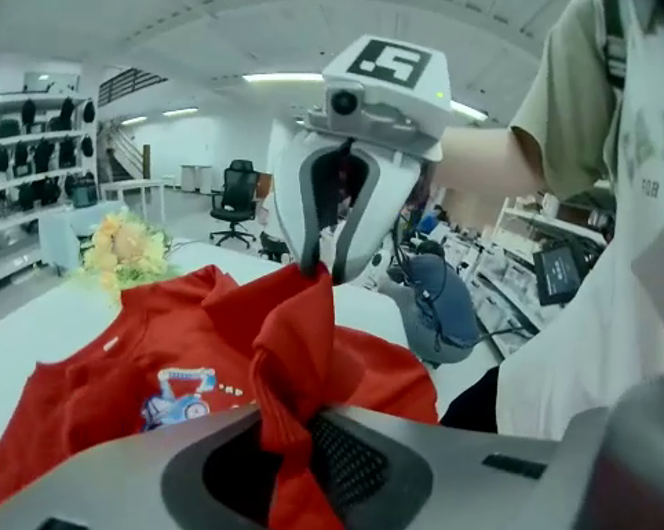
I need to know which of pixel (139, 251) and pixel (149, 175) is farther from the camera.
Pixel (149, 175).
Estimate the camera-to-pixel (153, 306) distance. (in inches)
Approximately 8.1 inches.
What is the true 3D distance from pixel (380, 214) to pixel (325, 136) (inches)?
Approximately 3.0 inches.
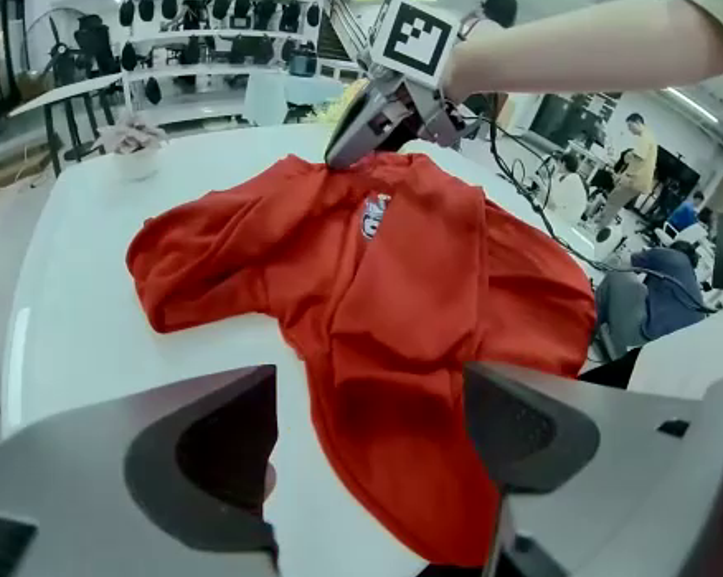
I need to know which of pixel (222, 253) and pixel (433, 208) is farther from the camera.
Pixel (433, 208).
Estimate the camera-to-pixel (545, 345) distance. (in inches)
Approximately 8.0 inches.
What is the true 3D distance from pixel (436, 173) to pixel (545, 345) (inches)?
Approximately 11.5 inches.
